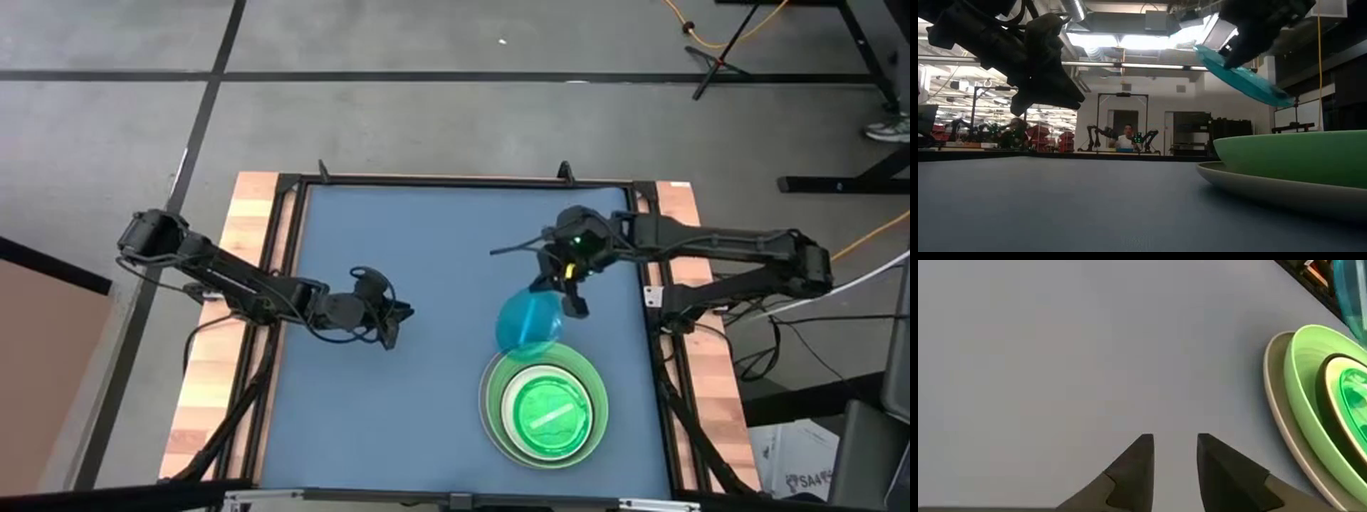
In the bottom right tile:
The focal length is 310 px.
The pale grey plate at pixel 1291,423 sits 21.4 cm from the gripper's fingertips.
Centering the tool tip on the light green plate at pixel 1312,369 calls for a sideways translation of 17.7 cm right.
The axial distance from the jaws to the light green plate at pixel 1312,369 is 24.0 cm.
